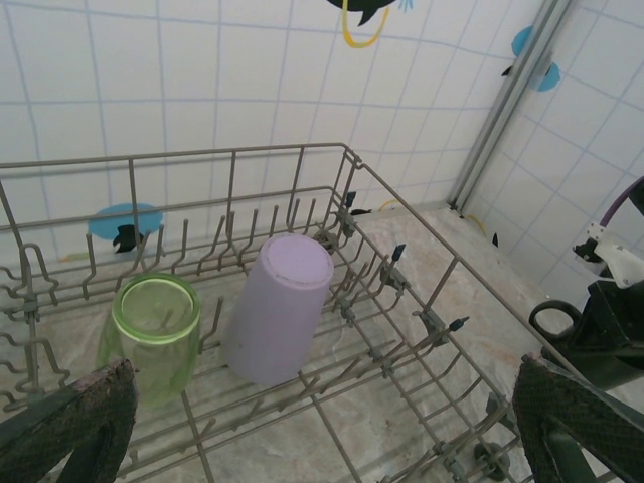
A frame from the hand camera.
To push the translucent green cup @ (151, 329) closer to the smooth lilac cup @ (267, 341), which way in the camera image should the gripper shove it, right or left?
right
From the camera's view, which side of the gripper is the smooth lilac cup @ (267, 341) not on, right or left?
right
